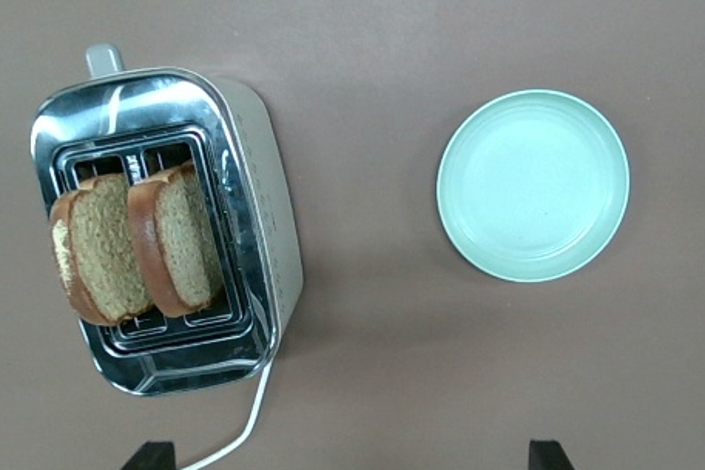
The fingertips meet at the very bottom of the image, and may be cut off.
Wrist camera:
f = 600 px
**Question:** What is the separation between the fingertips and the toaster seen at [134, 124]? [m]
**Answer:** 0.347 metres

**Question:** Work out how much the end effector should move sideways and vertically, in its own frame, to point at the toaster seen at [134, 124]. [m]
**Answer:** 0.176 metres left, 0.113 metres up

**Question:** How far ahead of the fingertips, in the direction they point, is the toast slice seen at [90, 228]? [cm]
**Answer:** 25.9 centimetres

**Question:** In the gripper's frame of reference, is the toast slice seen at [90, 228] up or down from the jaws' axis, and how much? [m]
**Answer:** 0.038 metres up

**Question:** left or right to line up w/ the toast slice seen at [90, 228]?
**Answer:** left

